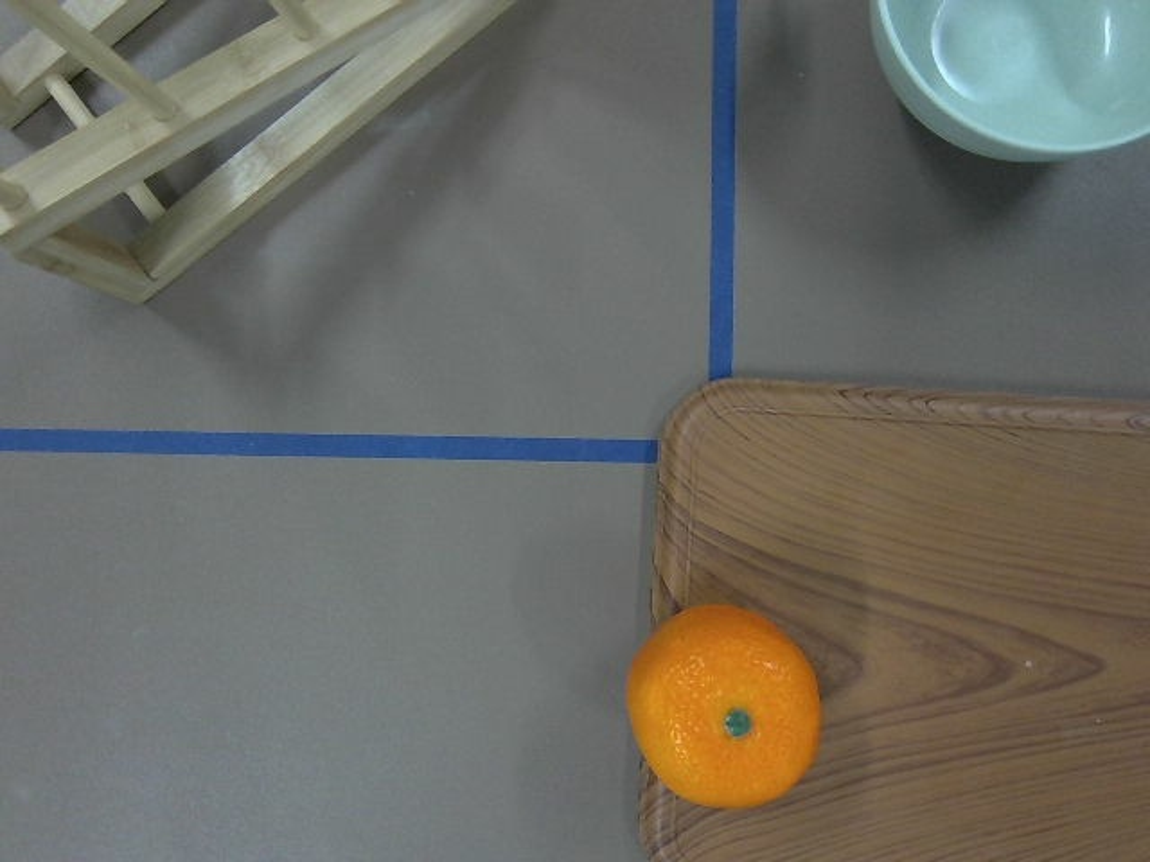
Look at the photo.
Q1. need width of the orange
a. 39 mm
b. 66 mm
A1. b

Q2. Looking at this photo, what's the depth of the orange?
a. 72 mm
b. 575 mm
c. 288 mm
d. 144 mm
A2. c

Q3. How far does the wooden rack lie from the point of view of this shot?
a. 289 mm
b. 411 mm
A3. a

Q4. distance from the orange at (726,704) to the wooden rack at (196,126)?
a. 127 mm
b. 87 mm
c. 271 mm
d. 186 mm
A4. c

